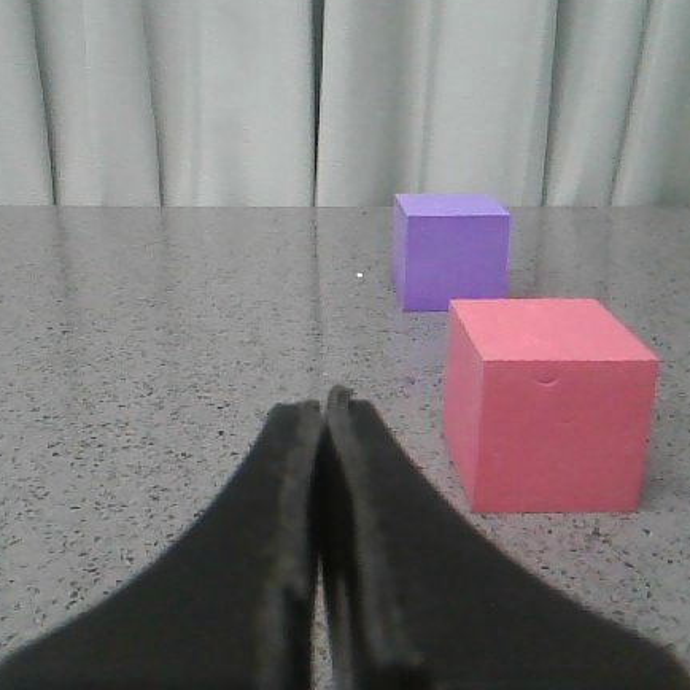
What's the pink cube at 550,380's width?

approx. 8.1 centimeters

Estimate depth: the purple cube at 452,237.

approx. 45.9 centimeters

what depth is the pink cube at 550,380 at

approx. 27.1 centimeters

